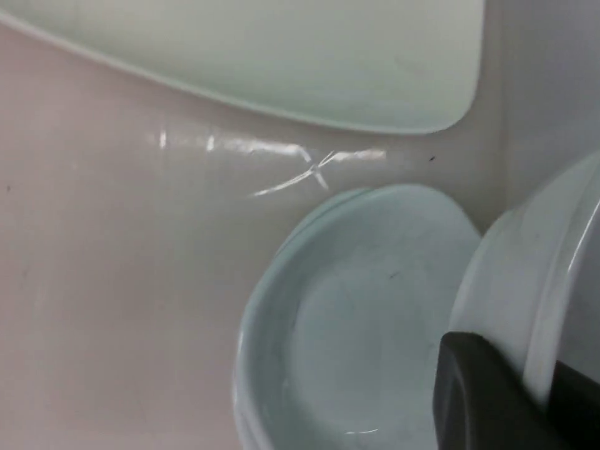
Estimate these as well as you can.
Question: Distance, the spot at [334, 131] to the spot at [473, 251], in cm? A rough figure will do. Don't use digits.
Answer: Eight centimetres.

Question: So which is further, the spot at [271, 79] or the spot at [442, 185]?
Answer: The spot at [442, 185].

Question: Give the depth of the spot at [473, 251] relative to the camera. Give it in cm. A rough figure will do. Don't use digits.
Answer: Twenty-three centimetres.

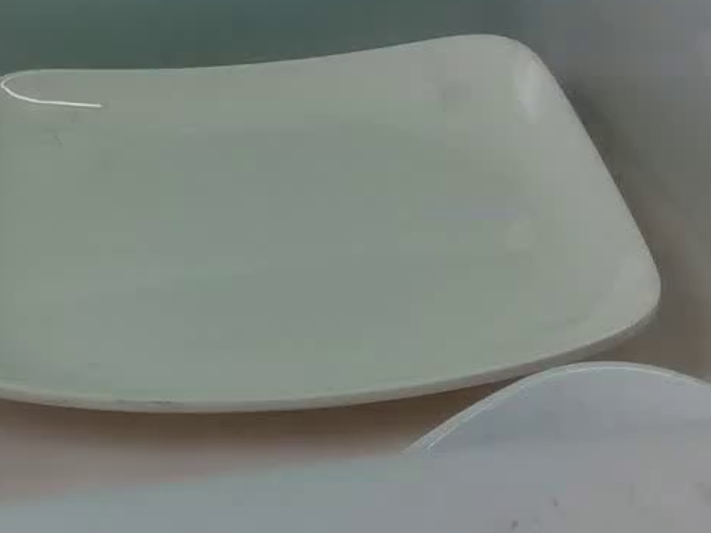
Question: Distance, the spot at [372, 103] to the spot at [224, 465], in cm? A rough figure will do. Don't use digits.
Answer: Twenty centimetres.

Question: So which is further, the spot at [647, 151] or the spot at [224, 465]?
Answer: The spot at [647, 151].

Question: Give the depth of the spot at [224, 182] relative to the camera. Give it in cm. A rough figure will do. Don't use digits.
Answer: Forty-nine centimetres.

